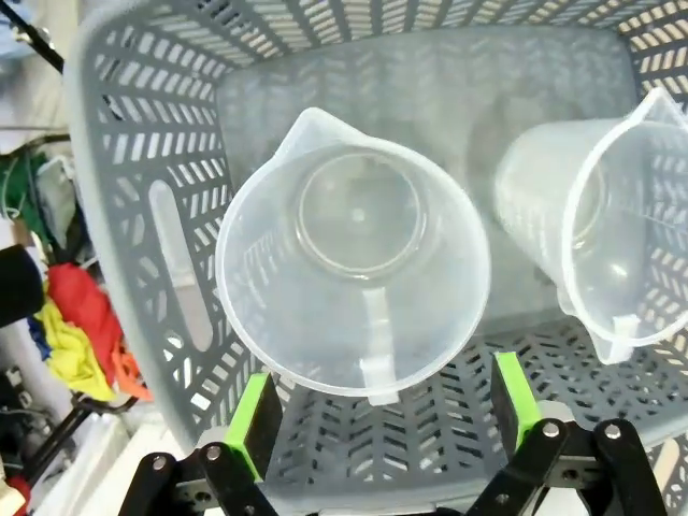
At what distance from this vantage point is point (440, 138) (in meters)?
0.221

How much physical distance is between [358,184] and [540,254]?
119mm

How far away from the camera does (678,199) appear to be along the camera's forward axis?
0.178 meters

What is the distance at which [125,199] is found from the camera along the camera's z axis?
13.6 cm

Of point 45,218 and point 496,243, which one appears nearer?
point 496,243

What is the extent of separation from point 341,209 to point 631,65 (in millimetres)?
228

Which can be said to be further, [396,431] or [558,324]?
[558,324]

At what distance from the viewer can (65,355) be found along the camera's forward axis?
1058 millimetres

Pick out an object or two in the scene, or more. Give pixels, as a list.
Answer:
- clear beaker (354, 253)

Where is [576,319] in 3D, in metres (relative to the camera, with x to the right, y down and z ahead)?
(0.168, 0.041, 0.249)

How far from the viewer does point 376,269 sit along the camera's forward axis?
248 millimetres

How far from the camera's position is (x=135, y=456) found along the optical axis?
1257mm

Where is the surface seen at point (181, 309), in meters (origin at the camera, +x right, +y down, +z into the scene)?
(-0.075, 0.020, 0.165)

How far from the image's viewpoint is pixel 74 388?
113.3 centimetres

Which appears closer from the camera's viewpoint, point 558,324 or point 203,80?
point 203,80

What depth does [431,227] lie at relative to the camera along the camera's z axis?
231 millimetres

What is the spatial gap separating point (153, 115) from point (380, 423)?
7.63 inches

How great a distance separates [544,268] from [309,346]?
0.108 metres
